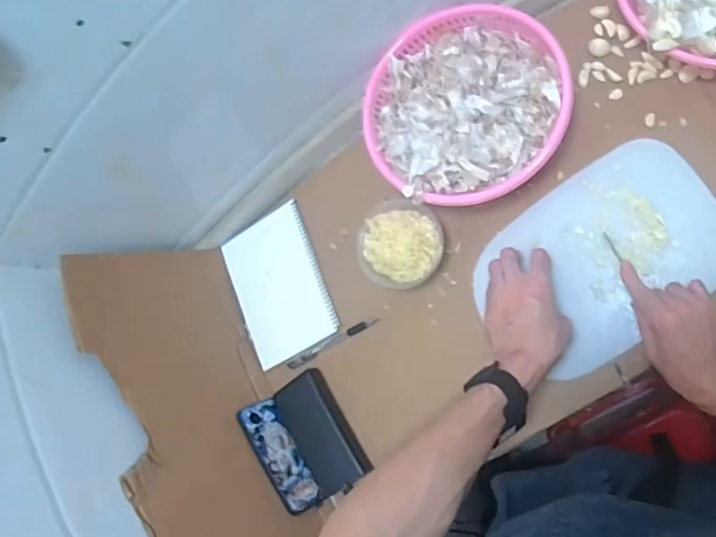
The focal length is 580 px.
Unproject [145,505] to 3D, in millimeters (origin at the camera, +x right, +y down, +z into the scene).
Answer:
(-259, 248, 587)

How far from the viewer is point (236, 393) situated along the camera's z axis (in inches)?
29.96

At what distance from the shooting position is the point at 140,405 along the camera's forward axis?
2.157 feet

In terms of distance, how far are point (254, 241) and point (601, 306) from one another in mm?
500

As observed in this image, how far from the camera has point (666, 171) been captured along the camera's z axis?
0.58 m

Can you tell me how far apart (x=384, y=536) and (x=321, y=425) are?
1.233 ft

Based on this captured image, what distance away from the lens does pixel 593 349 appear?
0.62 meters

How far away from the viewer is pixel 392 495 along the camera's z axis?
0.41 meters

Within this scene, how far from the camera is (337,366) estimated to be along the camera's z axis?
766 mm

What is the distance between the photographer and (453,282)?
0.71 metres

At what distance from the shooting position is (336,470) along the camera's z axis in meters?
0.73

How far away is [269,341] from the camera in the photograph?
0.81 meters

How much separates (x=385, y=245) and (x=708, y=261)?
0.38 metres

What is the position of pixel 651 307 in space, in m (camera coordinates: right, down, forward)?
(0.300, 0.035, 0.536)

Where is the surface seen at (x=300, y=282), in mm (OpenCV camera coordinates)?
(-81, 18, 808)

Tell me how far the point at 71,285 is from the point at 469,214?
1.690ft

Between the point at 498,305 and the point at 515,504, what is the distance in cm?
21.1
